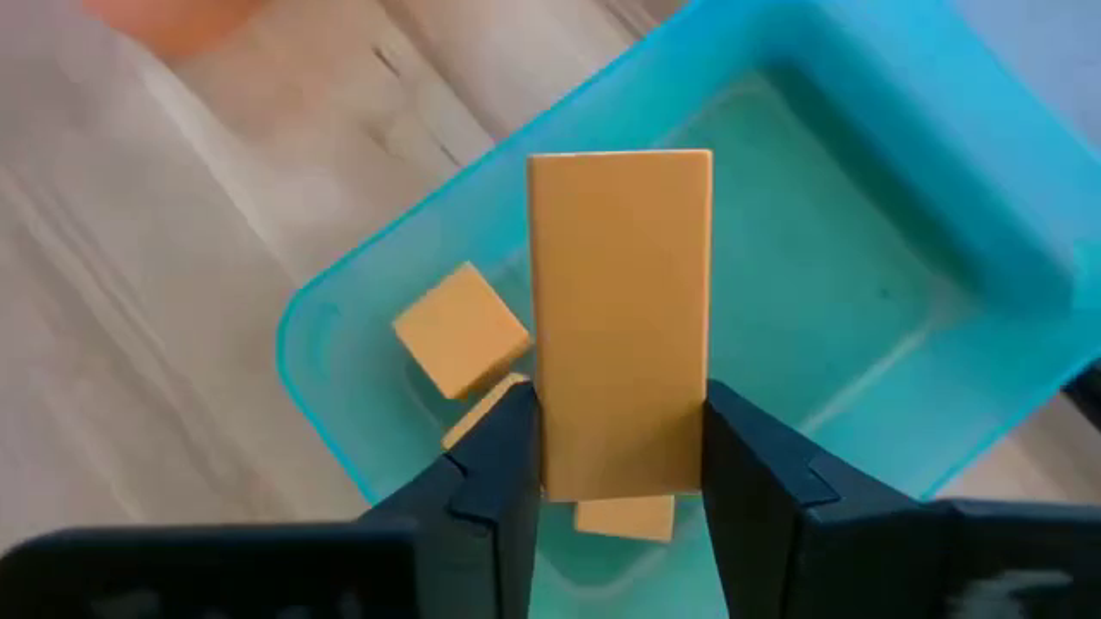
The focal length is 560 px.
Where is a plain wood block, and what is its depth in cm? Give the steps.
Location: (616, 203)
Edge pixels: (619, 154), (631, 496)
Apparent size = √((631 − 619)² + (496 − 154)²) = 342 px
Physical size ≈ 5.7 cm
Depth = focal length × physical size / apparent size = 560 × 5.7 / 342 = 9.3 cm
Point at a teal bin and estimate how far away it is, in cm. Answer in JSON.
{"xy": [907, 258], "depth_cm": 19.6}
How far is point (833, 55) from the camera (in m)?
0.176
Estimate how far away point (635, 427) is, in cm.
9.3
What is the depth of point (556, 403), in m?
0.093
